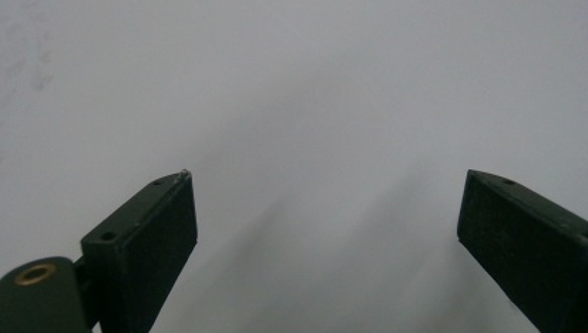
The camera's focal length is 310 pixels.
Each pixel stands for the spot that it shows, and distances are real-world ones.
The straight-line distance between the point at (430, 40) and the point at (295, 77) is 70 millimetres.
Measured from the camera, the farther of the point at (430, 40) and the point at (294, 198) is the point at (430, 40).
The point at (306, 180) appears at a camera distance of 132 millimetres.
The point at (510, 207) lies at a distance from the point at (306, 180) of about 75 millimetres.
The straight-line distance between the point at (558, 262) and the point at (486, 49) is 119 millimetres.
